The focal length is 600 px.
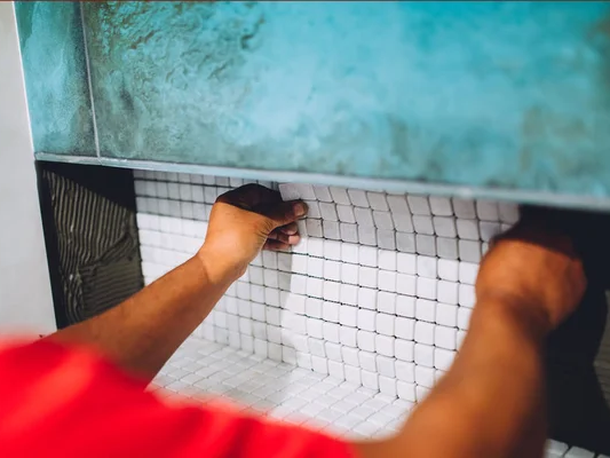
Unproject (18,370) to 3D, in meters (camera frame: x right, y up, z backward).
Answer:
(-0.22, -0.11, -0.45)

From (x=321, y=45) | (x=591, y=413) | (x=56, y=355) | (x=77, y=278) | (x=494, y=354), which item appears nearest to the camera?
(x=56, y=355)

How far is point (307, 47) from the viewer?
698 mm

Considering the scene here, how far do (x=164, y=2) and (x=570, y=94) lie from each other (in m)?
0.54

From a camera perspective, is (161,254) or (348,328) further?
(161,254)

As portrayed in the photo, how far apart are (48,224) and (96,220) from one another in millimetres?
100

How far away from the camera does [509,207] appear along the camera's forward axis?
2.62 feet

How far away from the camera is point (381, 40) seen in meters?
0.64

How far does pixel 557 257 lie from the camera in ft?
2.31

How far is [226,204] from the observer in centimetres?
100

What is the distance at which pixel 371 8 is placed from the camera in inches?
25.2

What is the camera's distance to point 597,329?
0.79 meters

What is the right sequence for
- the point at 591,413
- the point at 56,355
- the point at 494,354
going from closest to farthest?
the point at 56,355 < the point at 494,354 < the point at 591,413

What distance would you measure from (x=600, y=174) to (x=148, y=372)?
0.62 m

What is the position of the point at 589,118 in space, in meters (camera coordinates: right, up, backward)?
(0.26, 0.10, -0.55)

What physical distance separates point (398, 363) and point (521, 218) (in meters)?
0.34

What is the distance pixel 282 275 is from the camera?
1.09m

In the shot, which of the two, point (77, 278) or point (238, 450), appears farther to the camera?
point (77, 278)

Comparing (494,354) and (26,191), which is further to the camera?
(26,191)

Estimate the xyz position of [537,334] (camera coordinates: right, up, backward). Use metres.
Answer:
(0.25, -0.11, -0.63)

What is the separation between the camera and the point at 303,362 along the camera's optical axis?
43.5 inches

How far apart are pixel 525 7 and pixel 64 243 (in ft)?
3.07

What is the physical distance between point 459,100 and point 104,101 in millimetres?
576
